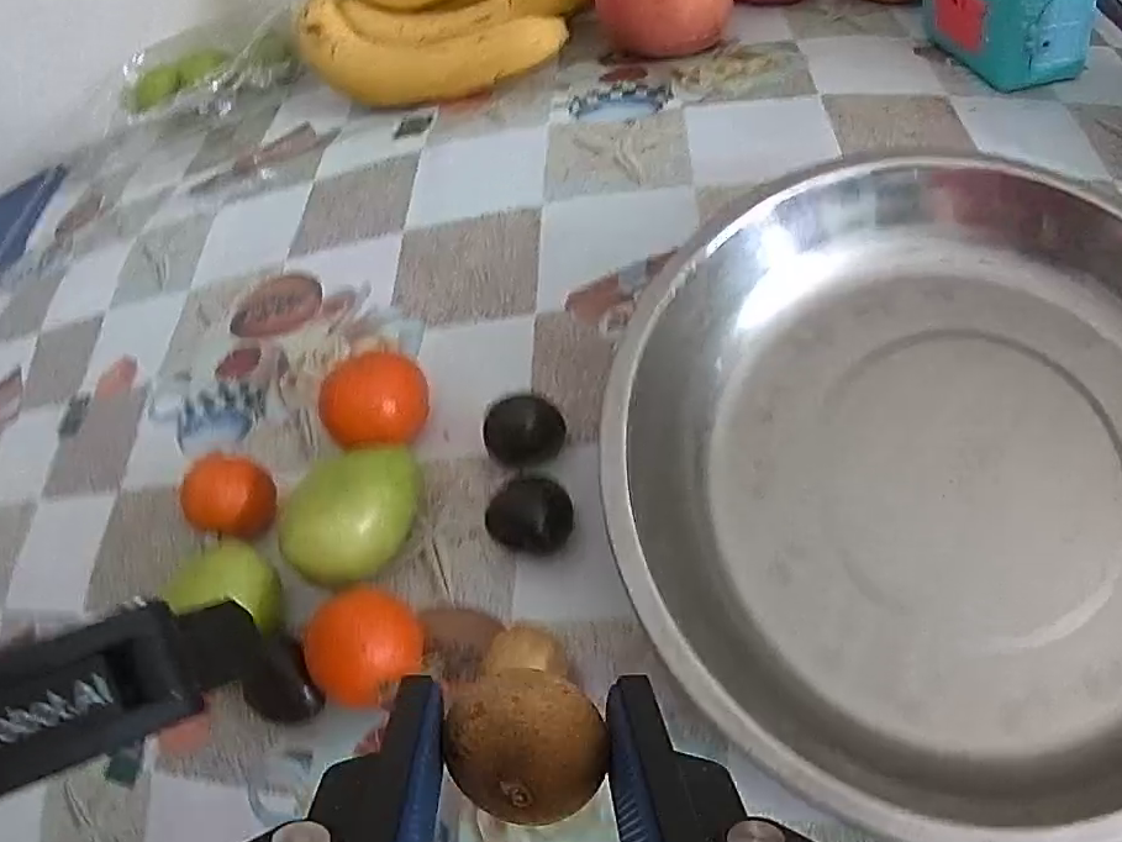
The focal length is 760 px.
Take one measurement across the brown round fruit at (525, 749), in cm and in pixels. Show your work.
Real span ≈ 2.5 cm
Edge pixels: (525, 669), (525, 825)
Span in the image = 825 - 669 = 156 px
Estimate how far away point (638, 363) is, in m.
0.224
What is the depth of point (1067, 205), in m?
0.205
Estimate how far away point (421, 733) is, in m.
0.102
